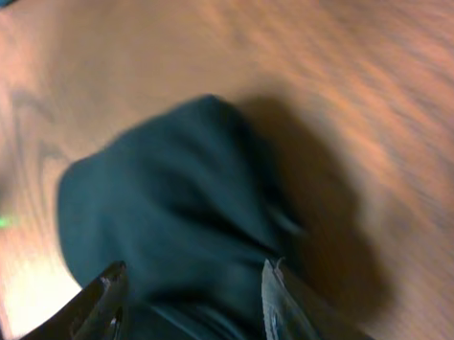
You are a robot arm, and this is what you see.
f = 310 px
How far is the black fabric at (171, 204) displaced sideways from the gripper fingers? Answer in cm. Answer: Left: 1.4 centimetres
Tell me whether the jaws would still fall short of the black fabric at (171, 204) once pushed 20 centimetres along their axis. Answer: Nope
